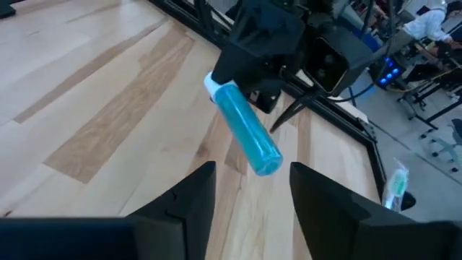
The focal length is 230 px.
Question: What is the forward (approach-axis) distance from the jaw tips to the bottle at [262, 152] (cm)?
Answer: 3.9 centimetres

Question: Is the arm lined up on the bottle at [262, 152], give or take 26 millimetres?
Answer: yes

